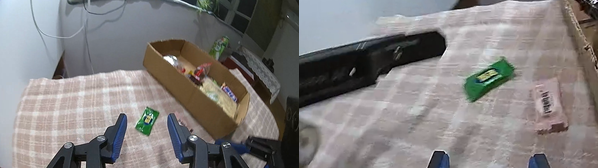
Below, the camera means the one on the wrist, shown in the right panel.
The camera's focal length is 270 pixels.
Edge to edge, the pink snack bar near (549, 105) spans 20 millimetres.
Looking at the pink snack bar near (549, 105) and the green snack packet near (488, 78), the camera sits closer to the pink snack bar.
